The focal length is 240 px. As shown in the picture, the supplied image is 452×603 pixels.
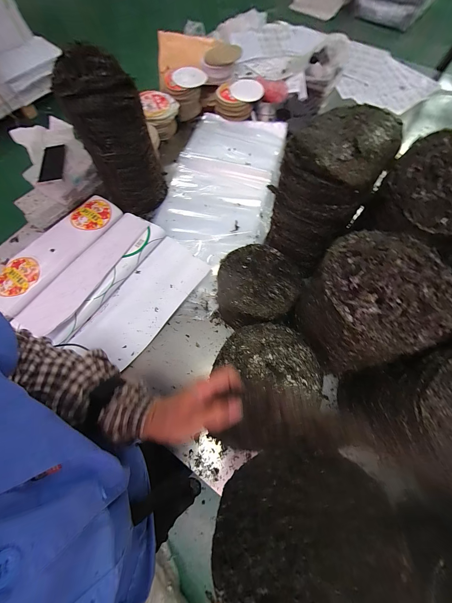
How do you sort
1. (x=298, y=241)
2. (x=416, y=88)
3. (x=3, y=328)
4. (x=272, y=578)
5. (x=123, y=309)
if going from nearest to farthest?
(x=272, y=578) < (x=3, y=328) < (x=298, y=241) < (x=123, y=309) < (x=416, y=88)

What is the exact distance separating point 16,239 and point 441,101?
1.82 meters

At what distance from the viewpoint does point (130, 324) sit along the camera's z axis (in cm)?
70.1

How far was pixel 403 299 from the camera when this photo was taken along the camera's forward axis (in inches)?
13.23

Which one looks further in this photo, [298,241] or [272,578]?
[298,241]

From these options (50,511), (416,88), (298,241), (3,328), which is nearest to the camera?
(50,511)

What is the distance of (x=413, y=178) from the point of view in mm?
436

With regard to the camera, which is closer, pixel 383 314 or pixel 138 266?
pixel 383 314

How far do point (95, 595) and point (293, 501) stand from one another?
214mm

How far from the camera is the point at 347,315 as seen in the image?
0.36 meters

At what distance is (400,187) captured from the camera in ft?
1.42

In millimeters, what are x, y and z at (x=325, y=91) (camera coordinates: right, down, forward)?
(429, -903, 1033)

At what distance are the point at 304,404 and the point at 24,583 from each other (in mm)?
251

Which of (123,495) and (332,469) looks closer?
(123,495)

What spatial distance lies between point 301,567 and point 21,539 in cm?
24.7

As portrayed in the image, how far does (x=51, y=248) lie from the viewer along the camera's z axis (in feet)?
2.49

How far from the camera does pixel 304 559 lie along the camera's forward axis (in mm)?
241

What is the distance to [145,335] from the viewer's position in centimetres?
69.6

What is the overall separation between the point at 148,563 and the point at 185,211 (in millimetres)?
863

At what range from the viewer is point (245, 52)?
1129 millimetres

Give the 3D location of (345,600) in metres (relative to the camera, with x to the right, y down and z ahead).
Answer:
(0.104, 0.261, 0.209)

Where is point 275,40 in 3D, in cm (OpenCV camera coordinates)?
(24.1, -126.5, 116.3)

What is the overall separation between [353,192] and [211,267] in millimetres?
427
